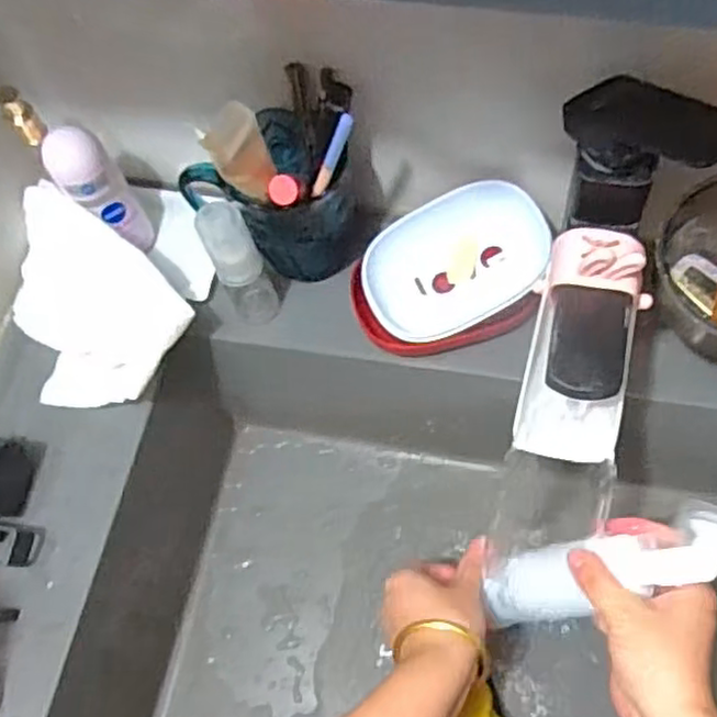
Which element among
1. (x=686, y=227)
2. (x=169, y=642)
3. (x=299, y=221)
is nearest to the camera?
(x=686, y=227)

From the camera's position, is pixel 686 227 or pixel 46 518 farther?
pixel 46 518

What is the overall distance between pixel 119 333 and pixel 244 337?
0.082 m

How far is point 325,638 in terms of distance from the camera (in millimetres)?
551

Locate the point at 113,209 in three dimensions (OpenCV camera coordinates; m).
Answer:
(-0.162, -0.096, 0.546)

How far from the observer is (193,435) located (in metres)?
0.565

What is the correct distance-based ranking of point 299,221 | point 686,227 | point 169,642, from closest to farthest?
point 686,227 → point 299,221 → point 169,642

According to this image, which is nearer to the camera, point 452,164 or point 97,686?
point 97,686

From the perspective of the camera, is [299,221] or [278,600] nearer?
[299,221]

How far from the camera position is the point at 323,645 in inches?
21.60

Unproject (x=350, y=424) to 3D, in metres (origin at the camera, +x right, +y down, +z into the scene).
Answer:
(-0.003, 0.059, 0.622)

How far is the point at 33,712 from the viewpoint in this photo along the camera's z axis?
1.432 ft

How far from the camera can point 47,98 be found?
0.561 metres

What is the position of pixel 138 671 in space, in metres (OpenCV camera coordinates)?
(-0.150, 0.221, 0.513)

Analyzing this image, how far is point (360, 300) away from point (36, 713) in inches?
12.69

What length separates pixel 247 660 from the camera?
1.786 ft

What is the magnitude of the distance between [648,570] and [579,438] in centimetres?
8.5

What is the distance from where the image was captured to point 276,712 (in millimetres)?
524

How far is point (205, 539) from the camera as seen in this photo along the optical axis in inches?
23.16

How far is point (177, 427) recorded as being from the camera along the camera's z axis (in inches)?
21.40

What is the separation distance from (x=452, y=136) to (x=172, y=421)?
27.4 centimetres

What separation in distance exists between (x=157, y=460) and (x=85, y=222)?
16.4 centimetres

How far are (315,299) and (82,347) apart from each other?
160 mm
